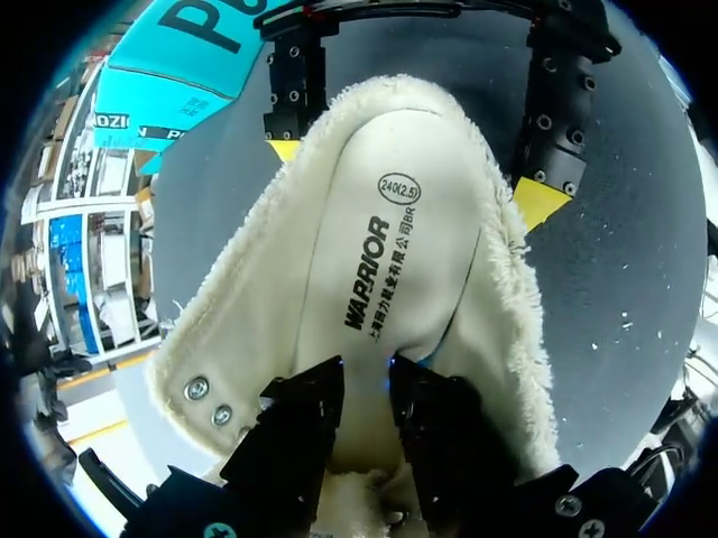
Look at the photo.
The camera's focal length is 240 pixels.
If I'm looking through this camera, how far away is the point at 475,271?
Answer:
74 mm.
Determine the distance from the point at 475,271 to the point at 389,324.
Answer:
43 mm.
Which object, the point at 389,324 or the point at 461,156, has more distance to the camera?
Answer:
The point at 389,324.
